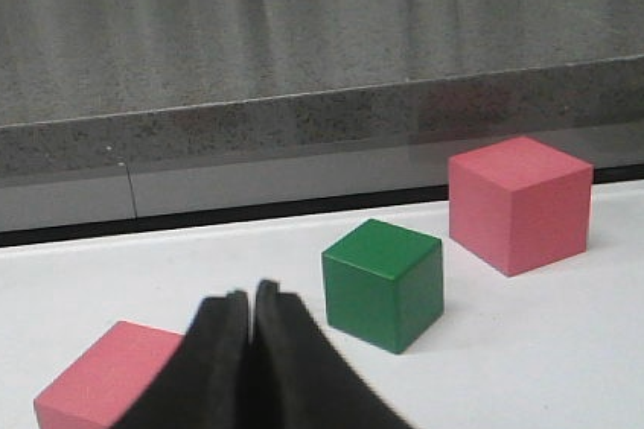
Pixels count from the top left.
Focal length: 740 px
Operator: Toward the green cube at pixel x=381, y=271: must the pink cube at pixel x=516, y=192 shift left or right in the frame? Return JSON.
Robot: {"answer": "left"}
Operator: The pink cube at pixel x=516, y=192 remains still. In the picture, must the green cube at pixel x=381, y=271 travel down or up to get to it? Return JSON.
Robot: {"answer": "up"}
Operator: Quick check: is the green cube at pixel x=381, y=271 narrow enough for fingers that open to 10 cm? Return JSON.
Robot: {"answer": true}
